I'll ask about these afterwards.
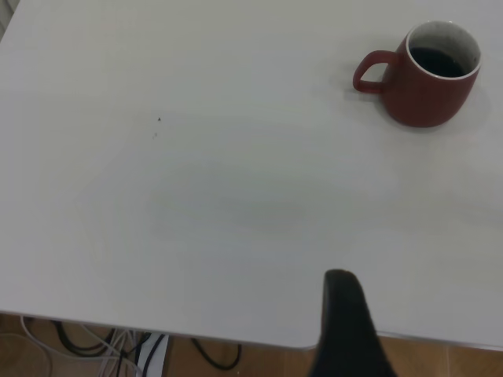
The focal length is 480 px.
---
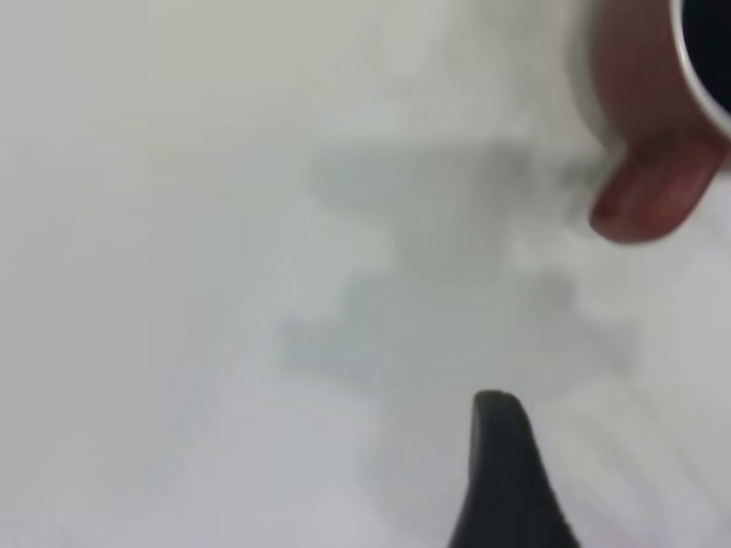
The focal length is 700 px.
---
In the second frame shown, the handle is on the right.
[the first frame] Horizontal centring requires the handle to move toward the left.
